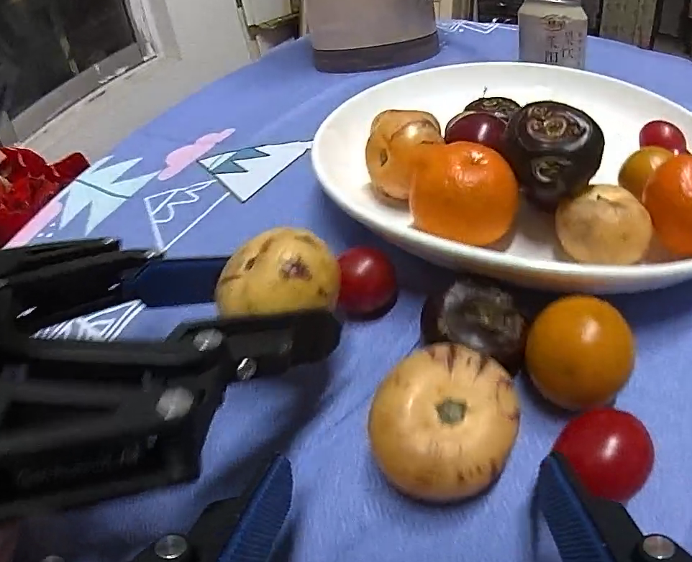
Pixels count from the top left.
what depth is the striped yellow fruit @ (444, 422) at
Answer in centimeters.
Approx. 11.4 cm
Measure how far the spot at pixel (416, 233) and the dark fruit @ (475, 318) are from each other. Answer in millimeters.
Approx. 38 mm
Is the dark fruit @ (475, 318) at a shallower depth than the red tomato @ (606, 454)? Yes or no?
No
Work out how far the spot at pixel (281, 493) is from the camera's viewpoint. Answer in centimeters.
Approx. 10.4 cm
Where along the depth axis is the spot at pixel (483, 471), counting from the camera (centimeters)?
Approx. 10.9 cm
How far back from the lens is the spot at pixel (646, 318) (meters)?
Approx. 0.155 m
